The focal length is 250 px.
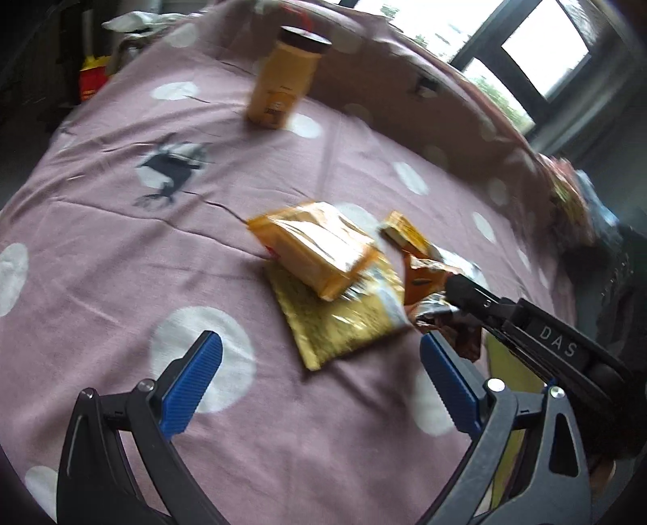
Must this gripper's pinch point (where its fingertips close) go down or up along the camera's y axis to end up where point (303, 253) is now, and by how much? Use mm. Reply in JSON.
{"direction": "up", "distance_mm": 42}

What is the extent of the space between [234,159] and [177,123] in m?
0.093

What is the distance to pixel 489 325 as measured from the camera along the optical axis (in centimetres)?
12.5

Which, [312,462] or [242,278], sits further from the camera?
[242,278]

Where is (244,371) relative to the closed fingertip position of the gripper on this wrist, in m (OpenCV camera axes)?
(-0.051, 0.034, 0.011)

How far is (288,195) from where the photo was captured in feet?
0.767

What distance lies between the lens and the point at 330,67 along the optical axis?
0.372 metres

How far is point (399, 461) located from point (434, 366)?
0.121 m

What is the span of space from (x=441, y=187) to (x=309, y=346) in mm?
391

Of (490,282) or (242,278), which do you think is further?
(490,282)

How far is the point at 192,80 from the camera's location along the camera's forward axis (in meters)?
0.263

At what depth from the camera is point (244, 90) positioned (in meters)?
0.302

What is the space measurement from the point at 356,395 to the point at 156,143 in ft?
0.959

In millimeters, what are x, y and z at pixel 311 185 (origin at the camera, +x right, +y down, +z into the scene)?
(-14, -84, 256)

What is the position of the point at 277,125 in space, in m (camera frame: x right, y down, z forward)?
(-0.062, -0.182, 0.285)

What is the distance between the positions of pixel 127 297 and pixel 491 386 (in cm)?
19.9

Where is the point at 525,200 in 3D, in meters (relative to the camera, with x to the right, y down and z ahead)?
(0.567, -0.179, 0.511)

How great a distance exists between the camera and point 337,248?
18.0 cm

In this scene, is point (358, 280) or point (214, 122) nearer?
point (358, 280)

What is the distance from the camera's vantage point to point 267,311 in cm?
17.0

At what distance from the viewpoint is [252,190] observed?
0.710 ft

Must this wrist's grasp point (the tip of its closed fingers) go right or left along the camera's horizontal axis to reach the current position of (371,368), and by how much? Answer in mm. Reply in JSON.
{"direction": "right", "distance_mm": 37}

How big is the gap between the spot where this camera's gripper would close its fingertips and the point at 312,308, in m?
0.047

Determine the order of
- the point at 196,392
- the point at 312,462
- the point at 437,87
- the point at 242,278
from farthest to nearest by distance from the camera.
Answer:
the point at 437,87 → the point at 242,278 → the point at 312,462 → the point at 196,392

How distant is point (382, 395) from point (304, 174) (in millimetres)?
230

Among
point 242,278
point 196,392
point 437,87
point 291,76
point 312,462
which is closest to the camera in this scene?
point 196,392

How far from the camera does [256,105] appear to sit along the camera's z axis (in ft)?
0.849
